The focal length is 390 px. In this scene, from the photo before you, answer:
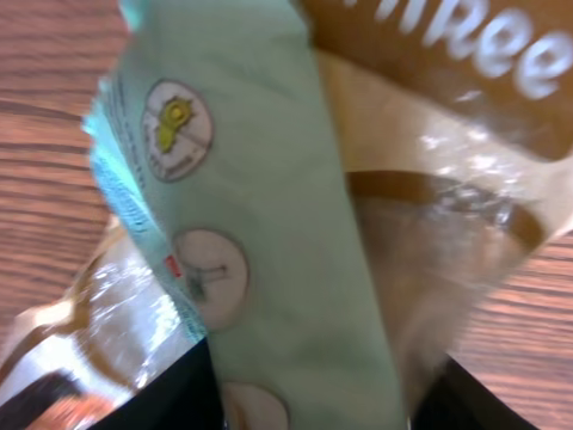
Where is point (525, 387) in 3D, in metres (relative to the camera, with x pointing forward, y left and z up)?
(0.133, -0.087, -0.063)

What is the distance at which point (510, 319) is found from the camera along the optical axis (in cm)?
12.5

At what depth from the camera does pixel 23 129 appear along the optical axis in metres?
0.128

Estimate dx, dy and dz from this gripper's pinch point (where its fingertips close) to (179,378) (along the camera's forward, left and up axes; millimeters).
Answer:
(-24, 27, 5)

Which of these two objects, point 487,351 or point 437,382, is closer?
point 437,382

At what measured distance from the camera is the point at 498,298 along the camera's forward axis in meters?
0.124

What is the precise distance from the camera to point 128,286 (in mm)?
114

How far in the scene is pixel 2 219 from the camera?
0.457 feet

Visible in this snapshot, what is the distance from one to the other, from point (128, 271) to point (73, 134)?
48 millimetres

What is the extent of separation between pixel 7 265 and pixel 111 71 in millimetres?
80

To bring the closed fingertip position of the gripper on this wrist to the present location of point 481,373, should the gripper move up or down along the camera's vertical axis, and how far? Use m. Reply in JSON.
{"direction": "down", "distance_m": 0.023}

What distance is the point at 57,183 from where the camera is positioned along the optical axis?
0.435ft

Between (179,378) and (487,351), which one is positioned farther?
(487,351)

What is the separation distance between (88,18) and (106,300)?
8.1 cm

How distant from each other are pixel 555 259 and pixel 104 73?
152mm

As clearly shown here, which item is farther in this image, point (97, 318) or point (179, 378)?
point (97, 318)

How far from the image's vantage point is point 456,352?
0.132 meters

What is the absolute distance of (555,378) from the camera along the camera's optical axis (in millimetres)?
130

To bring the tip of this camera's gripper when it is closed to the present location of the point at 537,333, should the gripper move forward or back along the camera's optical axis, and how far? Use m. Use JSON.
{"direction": "forward", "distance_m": 0.031}

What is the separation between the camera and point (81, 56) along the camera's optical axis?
0.119 m

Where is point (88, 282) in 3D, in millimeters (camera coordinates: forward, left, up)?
(115, 56, -19)

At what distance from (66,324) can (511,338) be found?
141 mm

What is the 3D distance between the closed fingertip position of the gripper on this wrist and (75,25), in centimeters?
11.4

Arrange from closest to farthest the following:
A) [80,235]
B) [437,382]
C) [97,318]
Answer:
[437,382] < [97,318] < [80,235]

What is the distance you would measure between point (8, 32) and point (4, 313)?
0.320ft

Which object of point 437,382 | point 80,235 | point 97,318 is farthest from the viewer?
point 80,235

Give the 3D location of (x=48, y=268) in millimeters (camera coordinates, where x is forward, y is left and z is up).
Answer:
(143, 83, -19)
